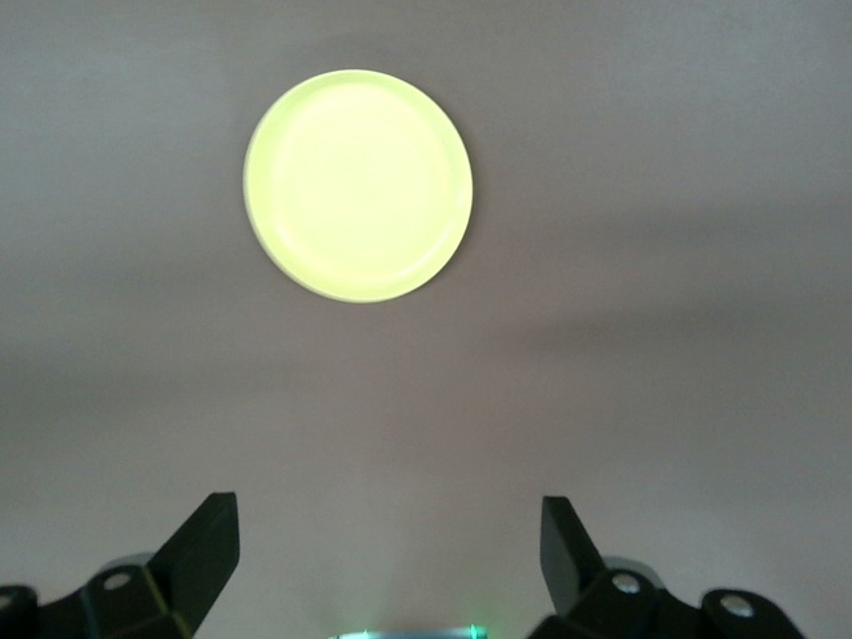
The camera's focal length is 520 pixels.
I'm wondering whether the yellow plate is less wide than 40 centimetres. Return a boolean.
true
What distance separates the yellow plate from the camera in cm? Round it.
~43 centimetres
